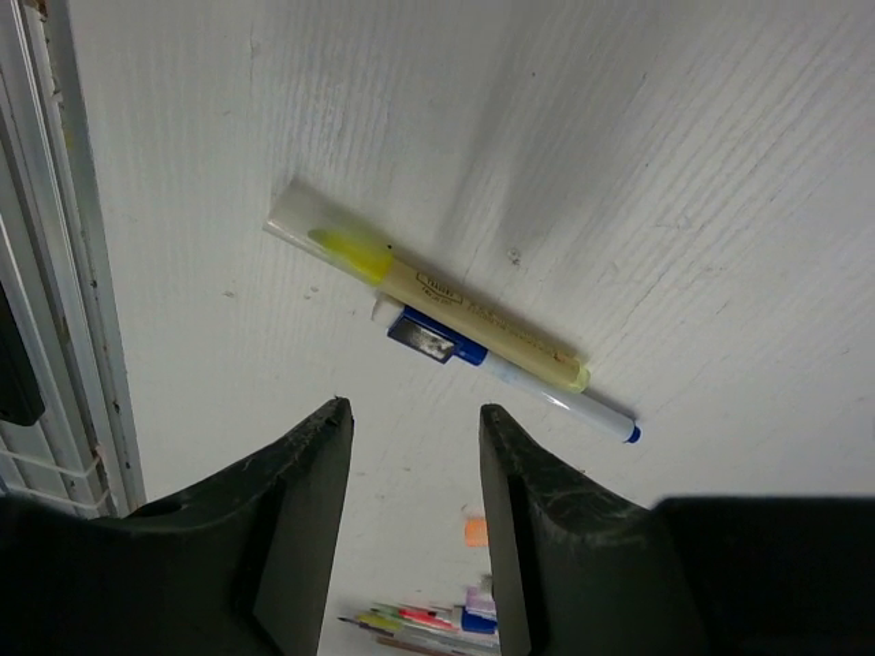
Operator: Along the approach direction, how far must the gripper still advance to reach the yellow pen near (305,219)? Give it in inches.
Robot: 1.9
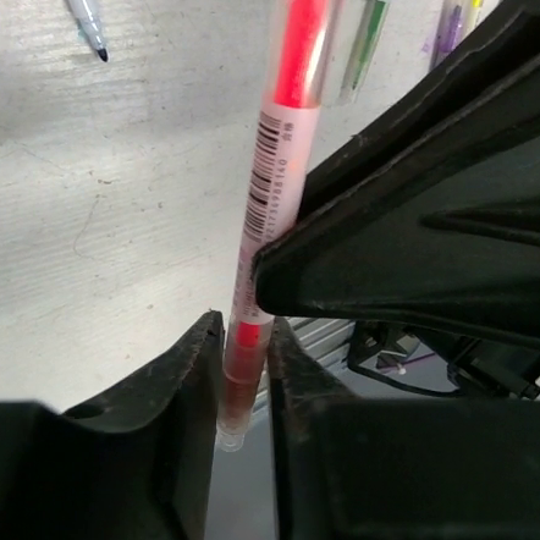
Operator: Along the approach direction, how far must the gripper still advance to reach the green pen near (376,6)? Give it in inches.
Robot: 7.4
